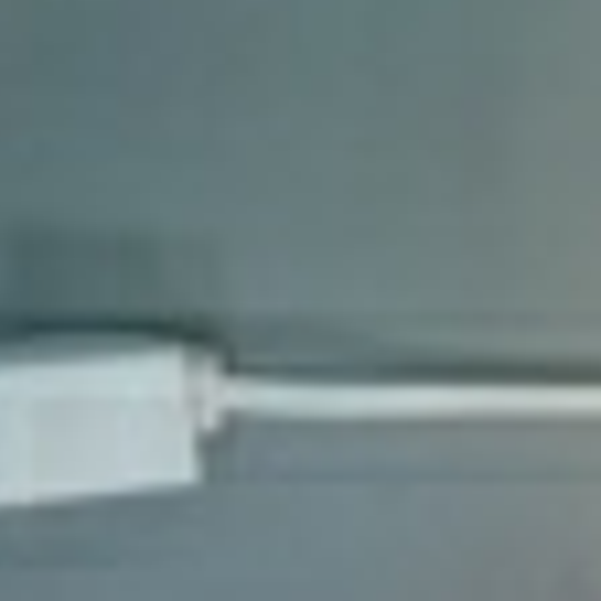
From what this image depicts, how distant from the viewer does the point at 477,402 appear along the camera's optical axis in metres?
0.336

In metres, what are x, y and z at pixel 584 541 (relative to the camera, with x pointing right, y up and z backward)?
(0.062, -0.053, -0.352)

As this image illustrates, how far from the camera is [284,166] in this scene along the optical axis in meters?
0.332

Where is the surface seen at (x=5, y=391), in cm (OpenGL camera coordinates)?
(-5.7, -1.8, -32.8)

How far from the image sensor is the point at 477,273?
1.097 ft

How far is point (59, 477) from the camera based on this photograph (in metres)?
0.332

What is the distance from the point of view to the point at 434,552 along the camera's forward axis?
357 mm

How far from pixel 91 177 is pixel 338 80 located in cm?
5.5

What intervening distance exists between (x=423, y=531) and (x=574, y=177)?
0.087 metres

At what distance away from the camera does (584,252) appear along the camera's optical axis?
330 mm

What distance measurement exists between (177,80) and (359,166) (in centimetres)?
4.0

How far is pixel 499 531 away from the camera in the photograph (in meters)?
0.354

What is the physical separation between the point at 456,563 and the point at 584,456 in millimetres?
38

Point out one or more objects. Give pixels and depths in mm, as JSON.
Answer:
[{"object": "switch", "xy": [69, 413], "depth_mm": 326}]

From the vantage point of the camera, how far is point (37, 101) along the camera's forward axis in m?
0.335
